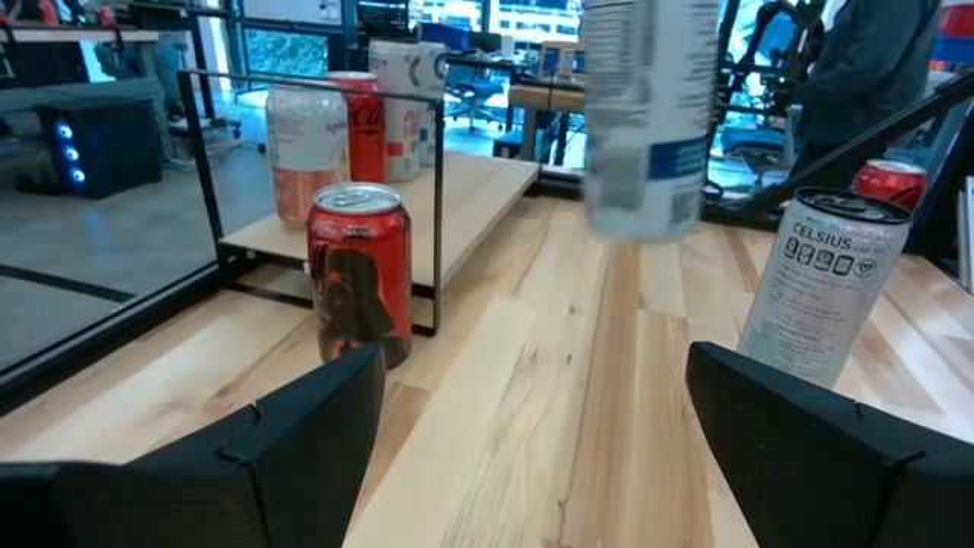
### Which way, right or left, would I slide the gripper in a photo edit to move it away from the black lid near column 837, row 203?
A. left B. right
A. left

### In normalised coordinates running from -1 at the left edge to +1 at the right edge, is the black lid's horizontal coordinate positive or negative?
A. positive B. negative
A. positive

